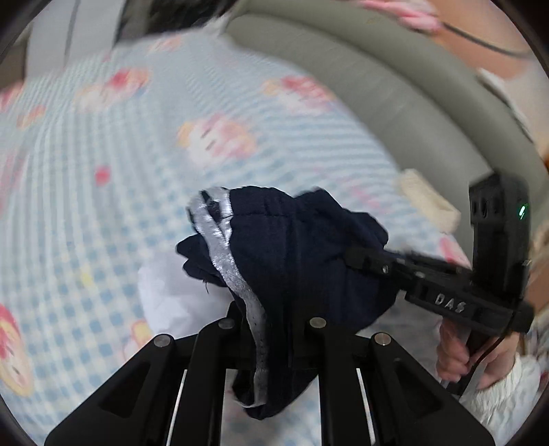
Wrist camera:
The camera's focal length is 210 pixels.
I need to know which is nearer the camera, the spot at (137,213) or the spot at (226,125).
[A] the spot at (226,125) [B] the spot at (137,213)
B
